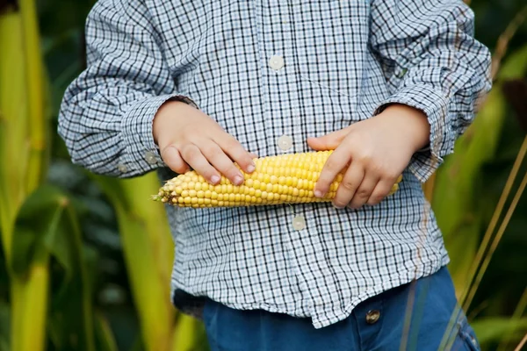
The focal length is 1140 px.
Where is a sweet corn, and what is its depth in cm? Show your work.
Position in the image: (256, 184)
Opposite edges: (153, 196), (400, 177)
Apparent size = sqrt((400 - 153)**2 + (196 - 177)**2) = 248 px
Physical size ~ 18.5 cm
Distance = focal length * physical size / apparent size = 1140 * 18.5 / 248 = 85.0 cm
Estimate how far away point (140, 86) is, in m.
0.942
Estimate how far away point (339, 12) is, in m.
0.922
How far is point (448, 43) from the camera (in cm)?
91.5
